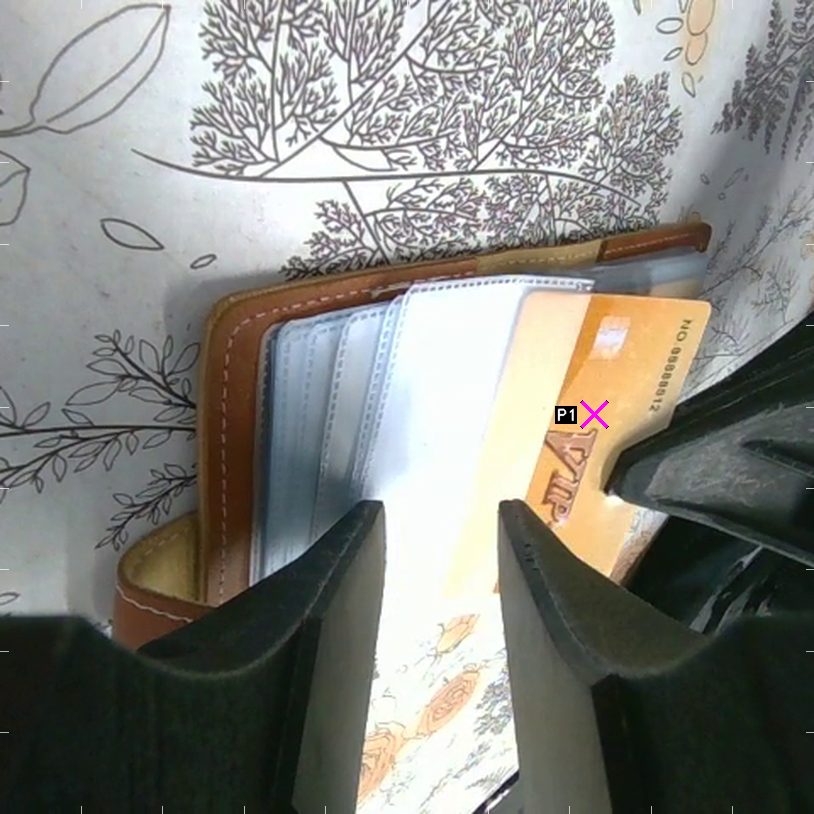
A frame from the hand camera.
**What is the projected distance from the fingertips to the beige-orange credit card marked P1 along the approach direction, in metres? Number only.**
0.035

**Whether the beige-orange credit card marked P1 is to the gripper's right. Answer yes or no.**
yes

